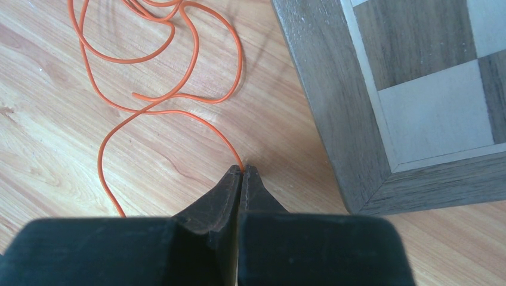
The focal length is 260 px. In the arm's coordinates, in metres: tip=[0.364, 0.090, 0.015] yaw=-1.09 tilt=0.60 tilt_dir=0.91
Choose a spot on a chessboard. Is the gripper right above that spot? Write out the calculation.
Chessboard: at (417, 89)
Where the gripper would land: (242, 169)
Gap right in the image ≈ 0.076 m
Gap up in the image ≈ 0.053 m
Image right, in the arm's axes = (cos(yaw), sin(yaw)) = (cos(-1.09), sin(-1.09)) = (0.462, -0.887)
Image up, in the arm's axes = (-sin(yaw), cos(yaw)) = (0.887, 0.462)
Move = gap right × image right + gap up × image up = 0.076 × (0.462, -0.887) + 0.053 × (0.887, 0.462) = (0.082, -0.043) m
Target = tip + move = (0.364, 0.090) + (0.082, -0.043) = (0.446, 0.047) m
Distance to move = √(0.082² + (-0.043)²) = 0.093 m
Lined up (within 0.02 m)? 0.093 ≥ 0.02, so no
